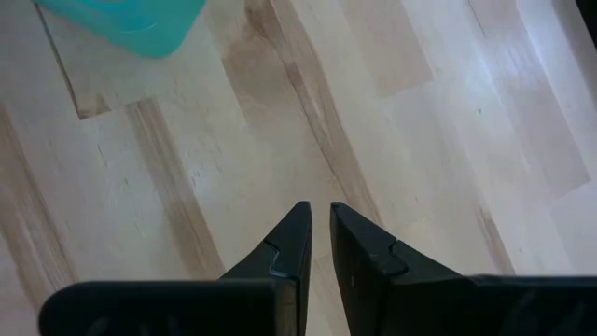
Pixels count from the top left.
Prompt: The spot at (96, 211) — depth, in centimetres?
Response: 17.0 cm.

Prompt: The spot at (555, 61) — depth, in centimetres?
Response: 22.7 cm.

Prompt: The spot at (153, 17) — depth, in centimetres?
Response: 18.3 cm.

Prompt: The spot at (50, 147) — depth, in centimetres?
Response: 16.9 cm.

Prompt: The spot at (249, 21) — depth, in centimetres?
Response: 19.3 cm.

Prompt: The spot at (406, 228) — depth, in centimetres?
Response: 19.7 cm.

